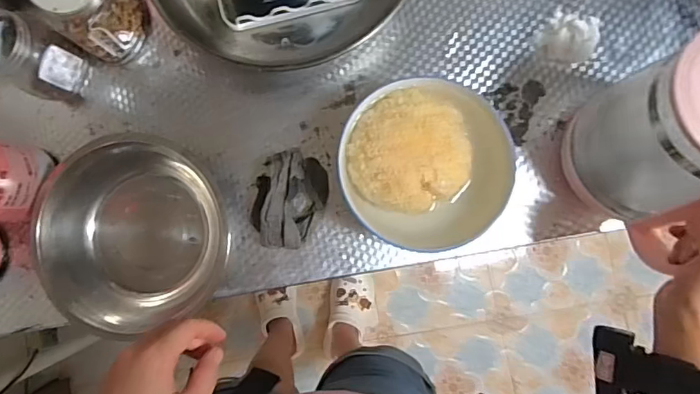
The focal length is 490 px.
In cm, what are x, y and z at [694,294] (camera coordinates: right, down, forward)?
(26.3, 7.5, 42.1)

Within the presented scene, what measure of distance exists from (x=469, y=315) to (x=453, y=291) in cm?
7.5

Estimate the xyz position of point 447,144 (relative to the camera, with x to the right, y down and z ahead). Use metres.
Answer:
(0.095, -0.053, 0.505)

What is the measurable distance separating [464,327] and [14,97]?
3.839 feet

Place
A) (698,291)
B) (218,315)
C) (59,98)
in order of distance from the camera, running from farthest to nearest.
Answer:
(218,315) → (59,98) → (698,291)

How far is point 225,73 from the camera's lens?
23.51 inches

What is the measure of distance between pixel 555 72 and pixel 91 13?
53.0cm

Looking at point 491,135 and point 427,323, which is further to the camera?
point 427,323

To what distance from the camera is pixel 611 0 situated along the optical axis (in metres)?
0.608

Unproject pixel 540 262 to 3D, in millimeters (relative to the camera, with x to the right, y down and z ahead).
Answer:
(487, 168, 1358)

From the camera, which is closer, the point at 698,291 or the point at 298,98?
the point at 698,291

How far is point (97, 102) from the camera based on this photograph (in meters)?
0.599

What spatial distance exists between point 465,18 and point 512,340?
3.294 feet

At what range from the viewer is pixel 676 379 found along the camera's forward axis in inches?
16.59

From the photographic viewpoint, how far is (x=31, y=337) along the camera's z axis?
1191mm

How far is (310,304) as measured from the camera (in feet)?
4.411

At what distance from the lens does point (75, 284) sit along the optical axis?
574 millimetres

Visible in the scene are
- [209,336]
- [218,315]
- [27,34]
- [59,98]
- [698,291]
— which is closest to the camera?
[209,336]

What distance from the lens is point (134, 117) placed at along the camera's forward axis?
59.1 centimetres

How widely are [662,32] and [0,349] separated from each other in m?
1.393

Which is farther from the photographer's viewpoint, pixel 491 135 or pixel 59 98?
pixel 59 98

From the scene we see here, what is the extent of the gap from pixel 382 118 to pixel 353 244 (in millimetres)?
162

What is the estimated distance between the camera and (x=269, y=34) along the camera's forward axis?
2.023 feet
